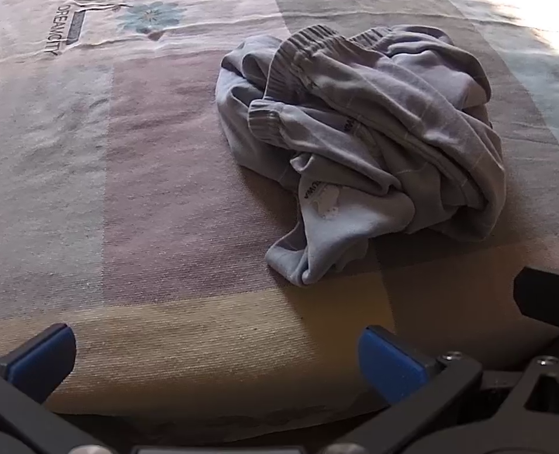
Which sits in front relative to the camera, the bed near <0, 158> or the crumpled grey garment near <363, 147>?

The crumpled grey garment

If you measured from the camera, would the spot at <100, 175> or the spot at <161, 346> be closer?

The spot at <161, 346>

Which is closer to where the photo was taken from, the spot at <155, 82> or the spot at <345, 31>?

The spot at <155, 82>

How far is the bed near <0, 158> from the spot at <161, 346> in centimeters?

20.0 cm

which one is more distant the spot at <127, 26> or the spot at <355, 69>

The spot at <127, 26>

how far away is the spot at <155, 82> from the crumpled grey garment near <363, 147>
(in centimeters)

19.9 cm

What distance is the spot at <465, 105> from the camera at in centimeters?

27.4 cm

